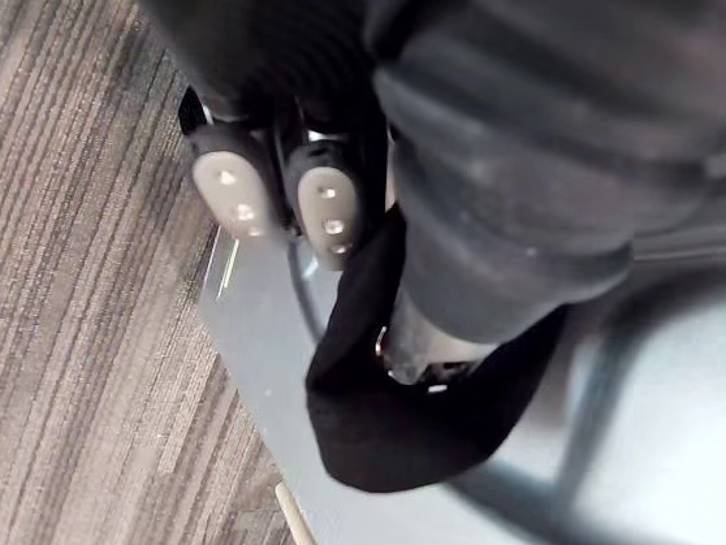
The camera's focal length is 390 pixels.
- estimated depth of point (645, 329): 3.6in
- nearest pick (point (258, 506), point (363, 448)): point (363, 448)
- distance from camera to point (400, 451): 3.3in
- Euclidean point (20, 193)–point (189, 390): 9.9in
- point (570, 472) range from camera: 3.9in
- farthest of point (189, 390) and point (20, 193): point (189, 390)
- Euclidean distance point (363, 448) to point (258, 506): 21.5in
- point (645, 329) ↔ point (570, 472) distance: 1.7in
